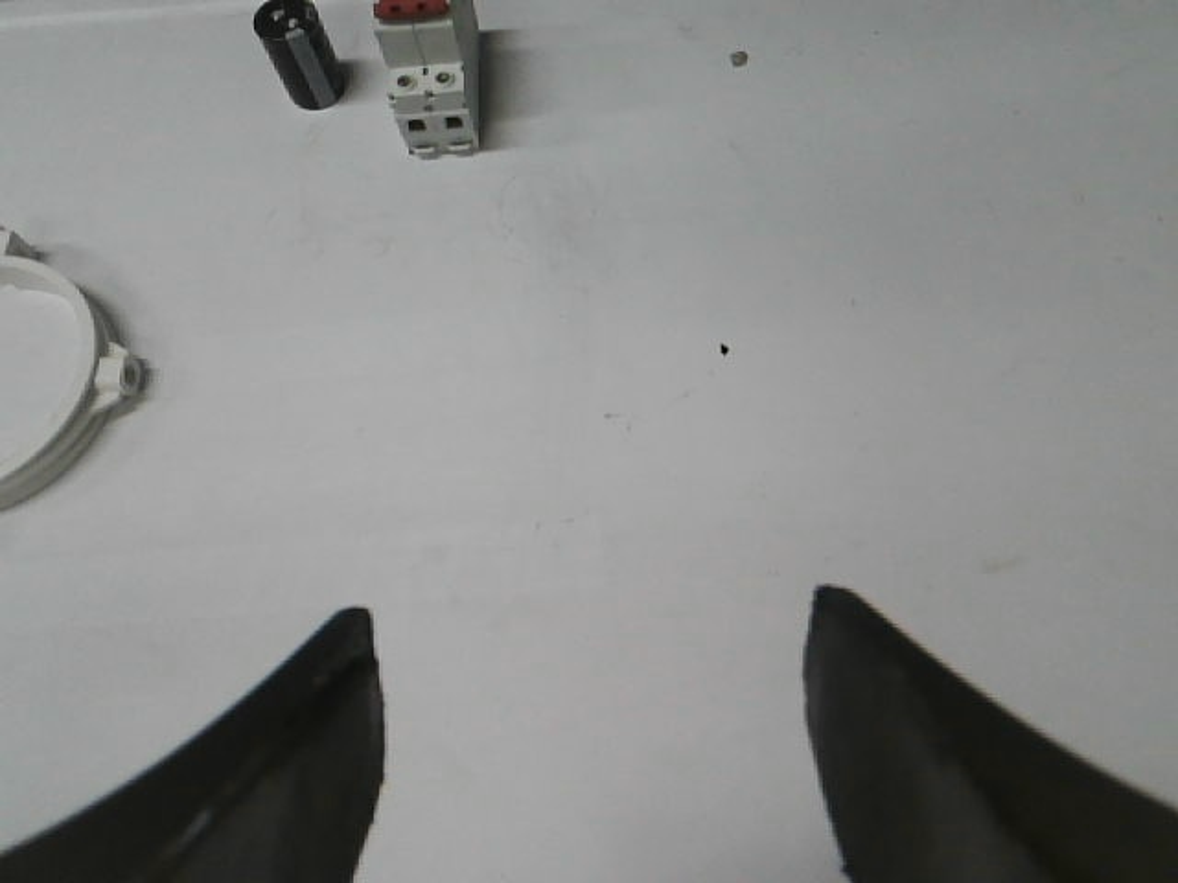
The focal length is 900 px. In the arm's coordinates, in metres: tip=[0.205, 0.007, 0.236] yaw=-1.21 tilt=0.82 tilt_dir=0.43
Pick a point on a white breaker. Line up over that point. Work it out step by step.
White breaker: at (427, 37)
Where the gripper would land: (658, 799)
Error right in the picture ≈ -0.085 m
Error up in the picture ≈ 0.308 m
Picture right, in the arm's axes = (cos(yaw), sin(yaw)) = (cos(-1.21), sin(-1.21)) = (0.353, -0.936)
Picture up, in the arm's axes = (-sin(yaw), cos(yaw)) = (0.936, 0.353)
Move = error right × picture right + error up × picture up = -0.085 × (0.353, -0.936) + 0.308 × (0.936, 0.353) = (0.258, 0.188) m
Target = tip + move = (0.205, 0.007) + (0.258, 0.188) = (0.463, 0.195) m
Distance to move = √(0.258² + 0.188²) = 0.319 m
Already lined up (within 0.02 m)? 0.319 ≥ 0.02, so no
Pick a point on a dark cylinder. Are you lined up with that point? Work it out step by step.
Dark cylinder: at (297, 45)
Where the gripper would land: (658, 799)
Error right in the picture ≈ -0.153 m
Error up in the picture ≈ 0.329 m
Picture right, in the arm's axes = (cos(yaw), sin(yaw)) = (cos(-1.21), sin(-1.21)) = (0.353, -0.936)
Picture up, in the arm's axes = (-sin(yaw), cos(yaw)) = (0.936, 0.353)
Move = error right × picture right + error up × picture up = -0.153 × (0.353, -0.936) + 0.329 × (0.936, 0.353) = (0.254, 0.259) m
Target = tip + move = (0.205, 0.007) + (0.254, 0.259) = (0.459, 0.266) m
Distance to move = √(0.254² + 0.259²) = 0.363 m
Lined up (within 0.02 m)? 0.363 ≥ 0.02, so no
